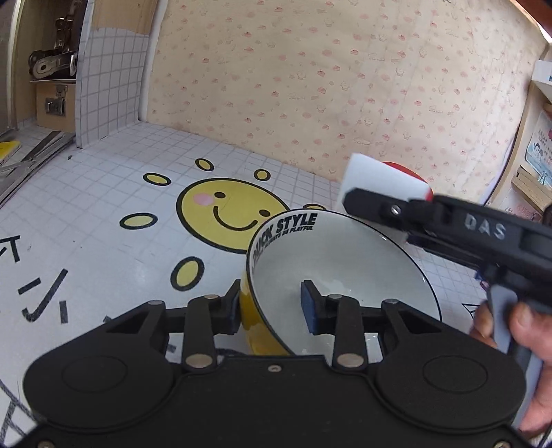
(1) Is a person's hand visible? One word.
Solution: Yes
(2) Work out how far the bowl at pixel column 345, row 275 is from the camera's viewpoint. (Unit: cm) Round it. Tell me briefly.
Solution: Close to 16 cm.
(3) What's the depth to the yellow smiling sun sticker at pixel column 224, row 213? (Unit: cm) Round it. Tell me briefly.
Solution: Roughly 24 cm.
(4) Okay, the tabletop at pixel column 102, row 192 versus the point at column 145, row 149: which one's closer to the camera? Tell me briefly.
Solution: The tabletop at pixel column 102, row 192, it seems.
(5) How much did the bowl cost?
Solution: Can't tell from the photo.
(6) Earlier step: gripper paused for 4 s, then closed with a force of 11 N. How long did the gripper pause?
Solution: 4 s
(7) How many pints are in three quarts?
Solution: There are six pints in three quarts.
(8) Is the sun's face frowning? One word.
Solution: No
